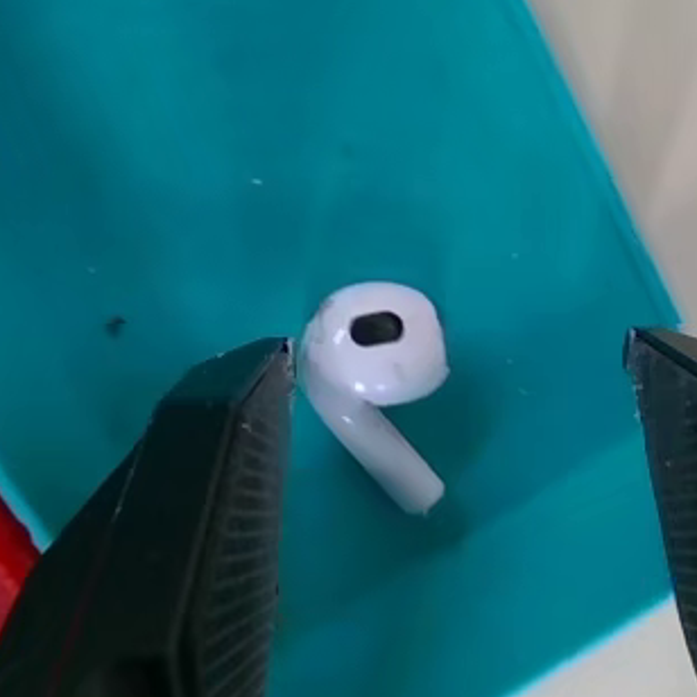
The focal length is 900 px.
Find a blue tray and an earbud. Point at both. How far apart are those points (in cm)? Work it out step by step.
Blue tray: pixel (155, 84), depth ~ 10.6 cm
Earbud: pixel (372, 381), depth ~ 10.6 cm
Difference in the image plane ~ 4.4 cm
Depth difference = 10.6 - 10.6 = 0.0 cm
Straight-line distance = sqrt(difference in the image plane**2 + depth difference**2) = sqrt(4.4**2 + 0.0**2) = 4.4 cm
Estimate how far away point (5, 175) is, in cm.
10.2
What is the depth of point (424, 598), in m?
0.11
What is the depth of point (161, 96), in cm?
10.7
